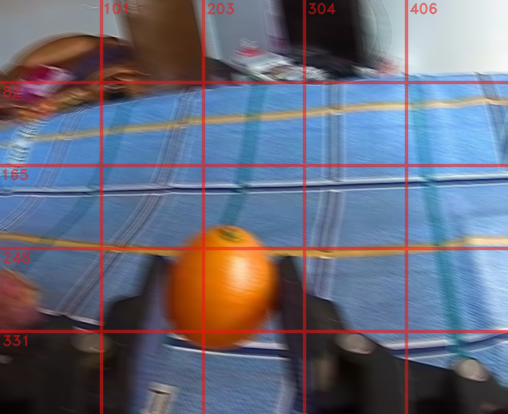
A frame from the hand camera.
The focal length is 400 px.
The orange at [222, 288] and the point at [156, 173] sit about 11.1 inches from each other.
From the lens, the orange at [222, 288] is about 4.1 inches away.
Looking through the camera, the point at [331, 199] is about 12.0 inches away.
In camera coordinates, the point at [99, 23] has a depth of 143.7 inches.
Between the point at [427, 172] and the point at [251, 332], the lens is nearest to the point at [251, 332].
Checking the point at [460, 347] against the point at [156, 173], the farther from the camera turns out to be the point at [156, 173].
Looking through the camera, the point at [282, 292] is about 4.3 inches away.
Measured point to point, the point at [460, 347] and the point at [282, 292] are 4.8 inches apart.
